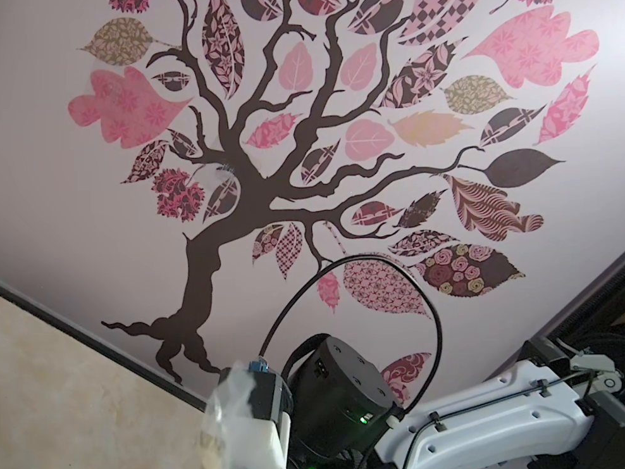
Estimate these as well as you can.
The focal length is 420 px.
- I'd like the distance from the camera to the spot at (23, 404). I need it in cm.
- ~48.2 cm.
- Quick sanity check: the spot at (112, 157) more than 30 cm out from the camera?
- Yes.
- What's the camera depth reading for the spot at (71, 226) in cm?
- ~66.9 cm.
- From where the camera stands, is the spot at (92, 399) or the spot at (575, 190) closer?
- The spot at (92, 399).
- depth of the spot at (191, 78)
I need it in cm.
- ~63.4 cm.
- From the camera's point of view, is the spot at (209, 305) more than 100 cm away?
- No.
